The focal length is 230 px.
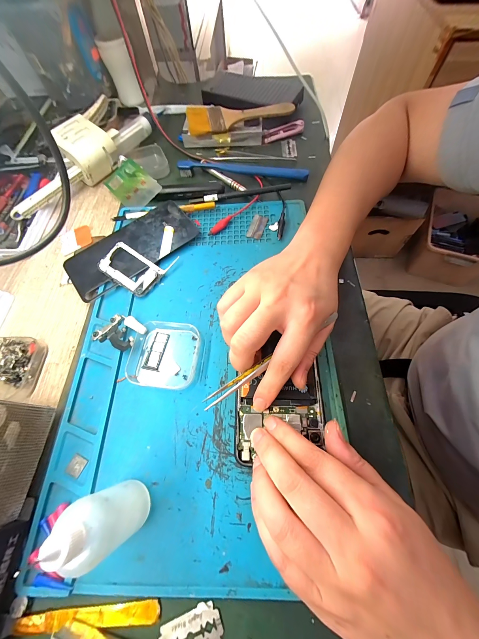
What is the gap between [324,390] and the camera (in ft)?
0.696

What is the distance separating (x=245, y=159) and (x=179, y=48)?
932 millimetres

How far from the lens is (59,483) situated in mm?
188

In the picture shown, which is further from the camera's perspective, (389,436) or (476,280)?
(476,280)

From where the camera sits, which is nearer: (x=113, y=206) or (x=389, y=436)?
(x=389, y=436)

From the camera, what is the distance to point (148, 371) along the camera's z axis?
0.225 m

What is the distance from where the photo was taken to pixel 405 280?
1081 millimetres

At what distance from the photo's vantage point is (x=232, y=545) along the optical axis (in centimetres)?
17.0

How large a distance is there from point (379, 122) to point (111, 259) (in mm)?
345

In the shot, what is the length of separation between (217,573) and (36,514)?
0.477 ft

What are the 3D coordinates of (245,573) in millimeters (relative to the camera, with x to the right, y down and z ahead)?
(4, 178, 164)

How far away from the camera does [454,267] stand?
1.026m

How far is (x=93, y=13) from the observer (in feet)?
1.255

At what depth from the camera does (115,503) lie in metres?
0.145

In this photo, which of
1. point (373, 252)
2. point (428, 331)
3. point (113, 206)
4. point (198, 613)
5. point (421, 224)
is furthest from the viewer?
point (373, 252)

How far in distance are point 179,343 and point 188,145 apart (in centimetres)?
33.3

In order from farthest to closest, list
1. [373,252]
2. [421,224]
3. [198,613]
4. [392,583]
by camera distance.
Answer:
[373,252] > [421,224] > [198,613] > [392,583]

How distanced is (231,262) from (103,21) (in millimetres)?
495

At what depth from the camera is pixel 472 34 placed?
460mm

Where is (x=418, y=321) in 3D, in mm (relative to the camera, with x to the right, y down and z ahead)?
(349, 3, 455)

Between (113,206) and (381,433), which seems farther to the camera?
(113,206)

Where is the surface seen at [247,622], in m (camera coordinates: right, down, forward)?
(0.005, 0.203, 0.157)

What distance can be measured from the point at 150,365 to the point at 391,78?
1015mm
